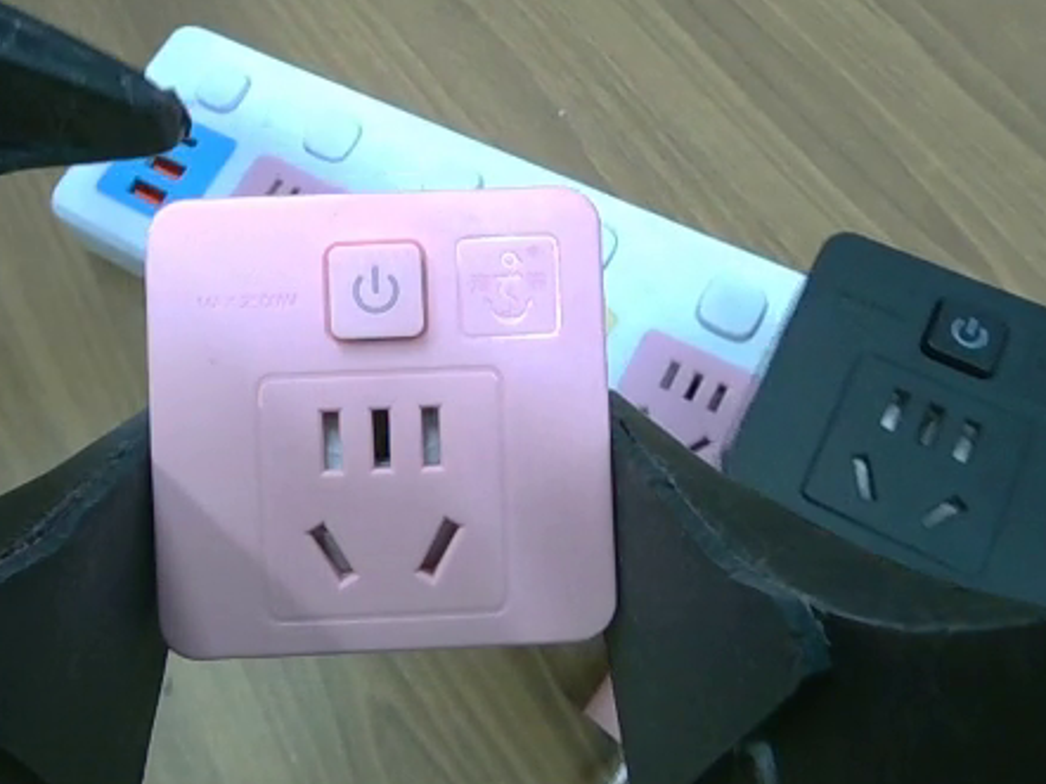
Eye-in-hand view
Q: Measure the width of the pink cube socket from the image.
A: 5.7 centimeters.
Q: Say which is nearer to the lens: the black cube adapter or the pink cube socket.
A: The pink cube socket.
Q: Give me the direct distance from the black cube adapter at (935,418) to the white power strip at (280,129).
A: 19.4 centimeters.
